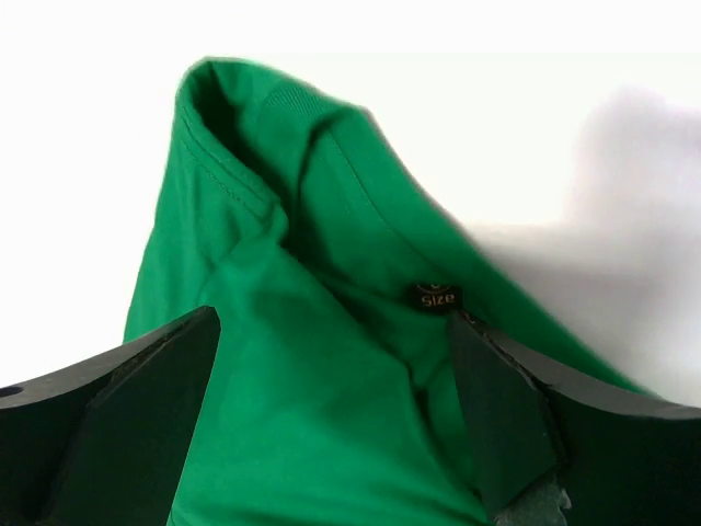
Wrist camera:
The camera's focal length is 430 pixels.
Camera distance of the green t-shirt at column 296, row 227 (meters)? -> ~0.161 meters
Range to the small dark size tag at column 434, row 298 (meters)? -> ~0.148 meters
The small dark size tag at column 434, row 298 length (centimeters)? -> ~1.8 centimeters
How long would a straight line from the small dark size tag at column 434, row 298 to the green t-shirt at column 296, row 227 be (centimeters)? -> ~5.7 centimeters
